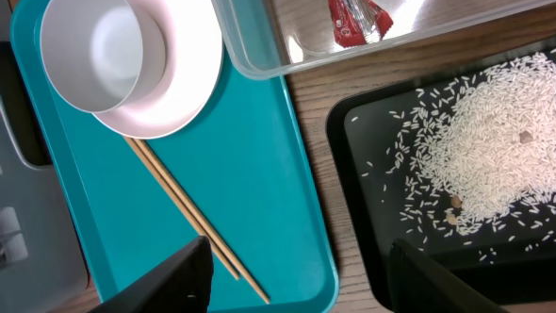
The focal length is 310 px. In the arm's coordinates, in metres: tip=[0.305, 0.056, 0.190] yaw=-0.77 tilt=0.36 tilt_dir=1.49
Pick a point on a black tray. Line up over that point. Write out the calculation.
Black tray: pixel (553, 273)
Spot straight below the gripper: (348, 147)
Error right in the image ≈ 0.171 m
Error up in the image ≈ -0.097 m
Image right, in the arm's axes = (cos(yaw), sin(yaw)) = (cos(-0.77), sin(-0.77)) = (0.718, -0.696)
Image up, in the arm's axes = (-sin(yaw), cos(yaw)) = (0.696, 0.718)
Move = error right × image right + error up × image up = 0.171 × (0.718, -0.696) + (-0.097) × (0.696, 0.718) = (0.055, -0.189) m
Goal = tip + move = (0.305, 0.056) + (0.055, -0.189) = (0.360, -0.133) m
Length of the move = √(0.055² + (-0.189)²) = 0.197 m
Lined up already (within 0.02 m)? 0.197 ≥ 0.02, so no
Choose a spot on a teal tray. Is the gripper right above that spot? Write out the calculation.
Teal tray: pixel (236, 160)
Spot straight below the gripper: (348, 147)
Error right in the image ≈ -0.114 m
Error up in the image ≈ -0.019 m
Image right, in the arm's axes = (cos(yaw), sin(yaw)) = (cos(-0.77), sin(-0.77)) = (0.718, -0.696)
Image up, in the arm's axes = (-sin(yaw), cos(yaw)) = (0.696, 0.718)
Move = error right × image right + error up × image up = -0.114 × (0.718, -0.696) + (-0.019) × (0.696, 0.718) = (-0.095, 0.066) m
Goal = tip + move = (0.305, 0.056) + (-0.095, 0.066) = (0.210, 0.122) m
Length of the move = √((-0.095)² + 0.066²) = 0.116 m
Lined up (within 0.02 m)? 0.116 ≥ 0.02, so no
